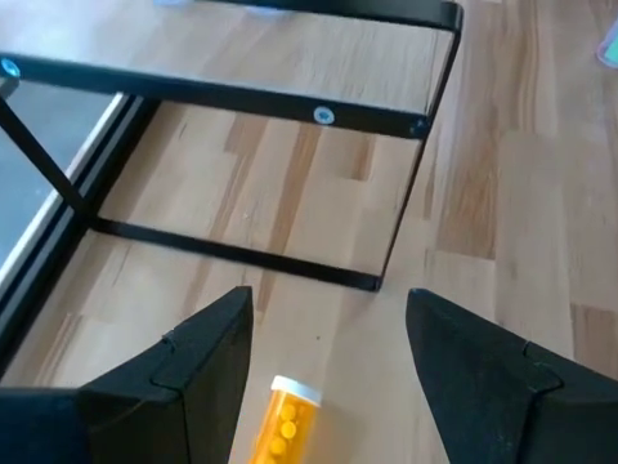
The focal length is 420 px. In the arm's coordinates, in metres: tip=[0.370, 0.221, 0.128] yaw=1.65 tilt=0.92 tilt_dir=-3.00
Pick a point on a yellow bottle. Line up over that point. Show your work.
Yellow bottle: at (295, 400)
Where the gripper would land: (338, 405)
Error right in the picture ≈ -0.022 m
Error up in the picture ≈ 0.000 m
Picture right, in the arm's axes = (cos(yaw), sin(yaw)) = (cos(1.65), sin(1.65)) = (-0.079, 0.997)
Picture up, in the arm's axes = (-sin(yaw), cos(yaw)) = (-0.997, -0.079)
Move = error right × picture right + error up × picture up = -0.022 × (-0.079, 0.997) + 0.000 × (-0.997, -0.079) = (0.002, -0.022) m
New position = tip + move = (0.370, 0.221) + (0.002, -0.022) = (0.372, 0.199) m
Length of the move = √(0.002² + (-0.022)²) = 0.022 m
Lined up before the move (within 0.02 m)? 0.022 ≥ 0.02, so no
